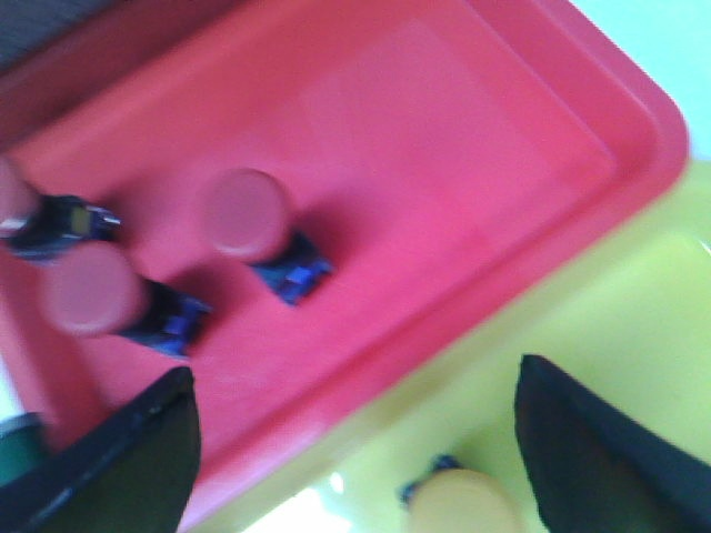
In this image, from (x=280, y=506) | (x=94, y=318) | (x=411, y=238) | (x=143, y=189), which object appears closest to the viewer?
(x=94, y=318)

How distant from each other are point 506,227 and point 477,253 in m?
0.020

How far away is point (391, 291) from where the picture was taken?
27.5 centimetres

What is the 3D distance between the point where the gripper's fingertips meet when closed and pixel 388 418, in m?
0.142

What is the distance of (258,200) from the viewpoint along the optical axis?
21.4 cm

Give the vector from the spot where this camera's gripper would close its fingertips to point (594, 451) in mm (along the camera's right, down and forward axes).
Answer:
(33, -2, -34)

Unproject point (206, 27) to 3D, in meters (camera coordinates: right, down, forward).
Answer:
(-0.087, -0.135, 0.329)

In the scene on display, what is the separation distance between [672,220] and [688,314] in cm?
4.5

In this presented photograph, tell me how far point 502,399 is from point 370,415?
0.064m

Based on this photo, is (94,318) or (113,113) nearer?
(94,318)

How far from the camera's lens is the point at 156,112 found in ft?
1.058

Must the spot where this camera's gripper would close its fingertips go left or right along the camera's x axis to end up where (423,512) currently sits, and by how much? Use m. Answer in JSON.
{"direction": "right", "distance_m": 0.020}

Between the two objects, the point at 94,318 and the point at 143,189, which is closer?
the point at 94,318

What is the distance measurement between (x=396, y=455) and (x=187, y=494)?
0.539 ft

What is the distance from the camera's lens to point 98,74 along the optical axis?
314mm

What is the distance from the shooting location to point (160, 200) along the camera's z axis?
0.305 metres

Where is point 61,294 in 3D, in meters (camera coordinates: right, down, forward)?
(-0.111, 0.016, 0.211)

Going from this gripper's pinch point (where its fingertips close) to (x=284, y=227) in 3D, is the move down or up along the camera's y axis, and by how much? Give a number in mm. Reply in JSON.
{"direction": "up", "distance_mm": 42}

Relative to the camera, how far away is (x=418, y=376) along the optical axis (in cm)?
24.1

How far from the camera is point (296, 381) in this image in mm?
268

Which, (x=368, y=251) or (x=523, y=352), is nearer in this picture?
(x=523, y=352)

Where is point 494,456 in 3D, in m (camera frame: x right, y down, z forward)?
(0.065, 0.092, 0.249)

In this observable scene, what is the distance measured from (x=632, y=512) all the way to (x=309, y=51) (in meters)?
0.300

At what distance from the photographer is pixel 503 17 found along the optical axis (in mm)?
303

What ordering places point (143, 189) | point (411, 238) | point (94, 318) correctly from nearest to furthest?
point (94, 318) < point (411, 238) < point (143, 189)

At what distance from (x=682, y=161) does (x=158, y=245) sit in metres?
0.260

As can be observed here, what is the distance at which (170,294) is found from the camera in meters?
0.244
